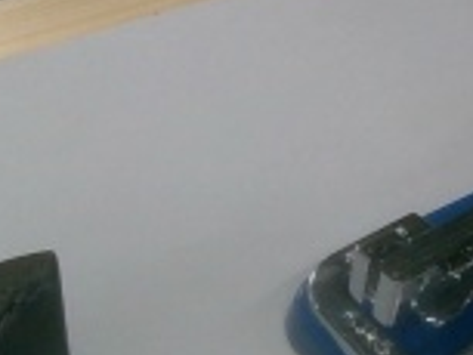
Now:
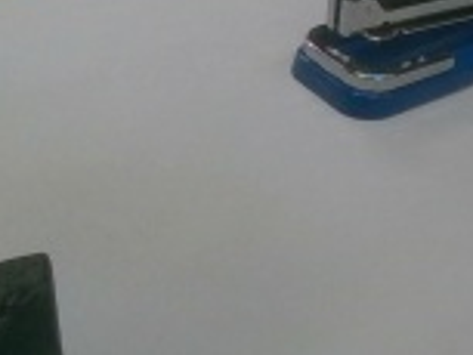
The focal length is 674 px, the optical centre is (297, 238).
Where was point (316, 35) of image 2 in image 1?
[330, 289]
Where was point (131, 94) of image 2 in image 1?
out of view
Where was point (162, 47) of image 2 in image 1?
[77, 274]
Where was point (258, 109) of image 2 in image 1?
out of view
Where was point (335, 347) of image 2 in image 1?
out of view
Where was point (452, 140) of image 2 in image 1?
out of view
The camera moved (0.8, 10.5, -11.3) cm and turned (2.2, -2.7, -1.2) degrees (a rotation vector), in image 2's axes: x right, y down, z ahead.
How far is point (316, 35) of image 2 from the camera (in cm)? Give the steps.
In image 1: (330, 289)
Lens distortion: small
Corrected for the turn = (330, 289) rotated by (-2.2, 2.7, 1.2) degrees = (361, 316)
Shift in y = 316 − 35 = 281 px
Pixels from centre = 316 − 238 = 78 px
Depth = (focal length × move down − pixels from centre × move ahead) / shift = (674 × 10.5 − 78 × (-11.3)) / 281 = (7077 − (-881.4)) / 281 = 7958.4 / 281 = 28.3 cm
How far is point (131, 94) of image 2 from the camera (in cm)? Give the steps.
In image 1: out of view, so can't triangulate
Estimated depth ≈ 27.9 cm
